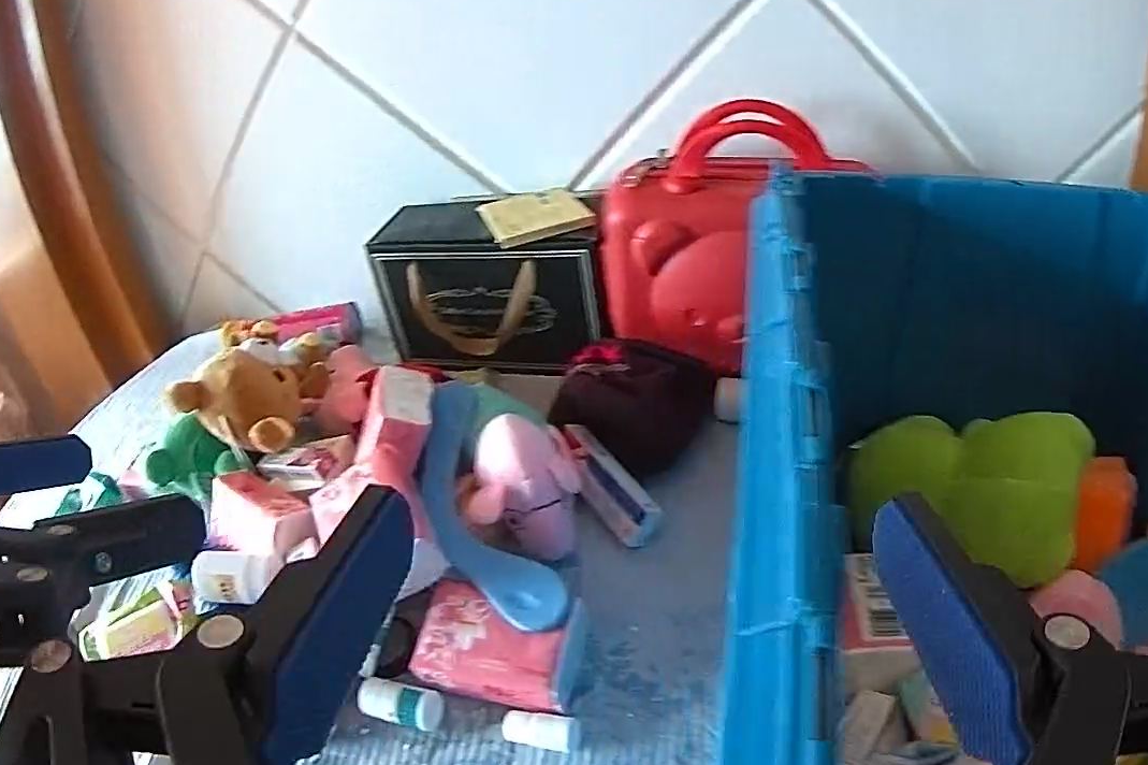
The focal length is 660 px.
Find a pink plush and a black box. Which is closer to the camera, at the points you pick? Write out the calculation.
Pink plush: pixel (528, 479), depth ≈ 51.0 cm
Black box: pixel (438, 261), depth ≈ 71.3 cm
Compare the depths: 51.0 < 71.3
Answer: pink plush
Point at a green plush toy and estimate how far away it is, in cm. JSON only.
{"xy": [1000, 479], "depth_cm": 40.0}
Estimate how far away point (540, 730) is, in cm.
40.2
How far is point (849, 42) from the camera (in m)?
0.652
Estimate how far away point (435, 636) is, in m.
0.445
